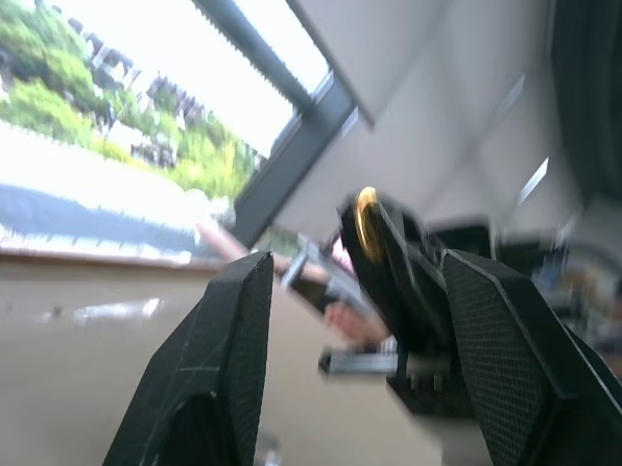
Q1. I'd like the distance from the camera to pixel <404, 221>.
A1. 14 cm

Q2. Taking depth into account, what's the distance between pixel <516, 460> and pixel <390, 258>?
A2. 7 cm

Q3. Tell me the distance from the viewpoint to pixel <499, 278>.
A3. 8 cm

